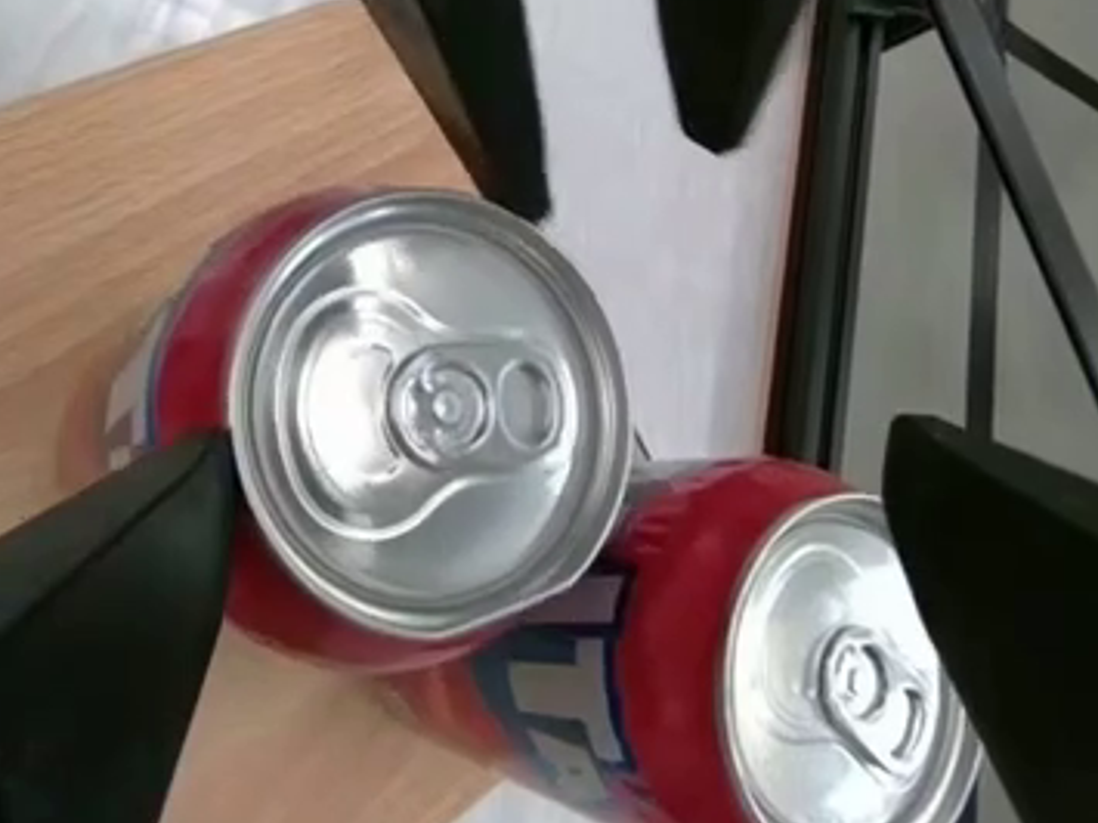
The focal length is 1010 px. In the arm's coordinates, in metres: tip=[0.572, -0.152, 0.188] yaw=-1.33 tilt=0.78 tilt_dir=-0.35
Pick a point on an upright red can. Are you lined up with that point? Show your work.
Upright red can: at (422, 422)
Where the gripper would land if it went straight down: (470, 492)
Gap right in the picture ≈ -0.006 m
Gap up in the picture ≈ 0.009 m
Picture right, in the arm's axes = (cos(yaw), sin(yaw)) = (cos(-1.33), sin(-1.33)) = (0.238, -0.971)
Picture up, in the arm's axes = (-sin(yaw), cos(yaw)) = (0.971, 0.238)
Move = gap right * picture right + gap up * picture up = -0.006 * (0.238, -0.971) + 0.009 * (0.971, 0.238) = (0.007, 0.008) m
New position = tip + move = (0.572, -0.152) + (0.007, 0.008) = (0.579, -0.144) m
Length of the move = sqrt(0.007^2 + 0.008^2) = 0.011 m
Lined up (within 0.02 m)? 0.011 < 0.02, so yes
